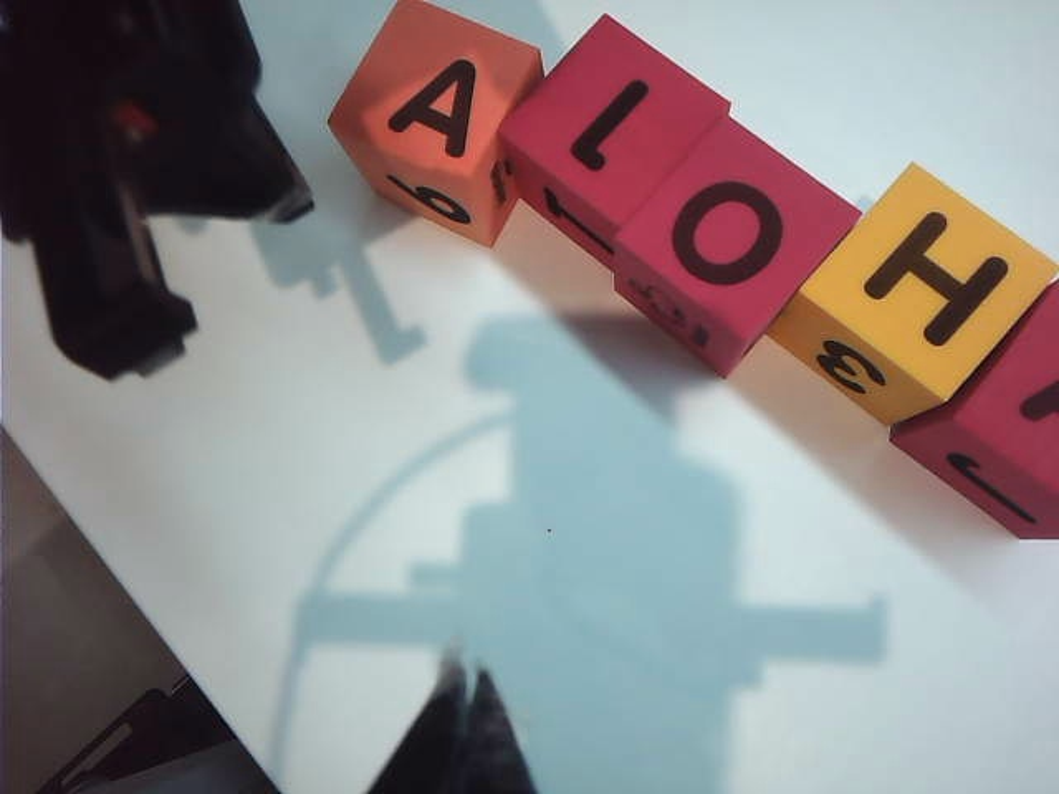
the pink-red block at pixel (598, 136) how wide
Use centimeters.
6.4 centimeters
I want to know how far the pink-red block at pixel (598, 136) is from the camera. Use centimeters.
23.0 centimeters
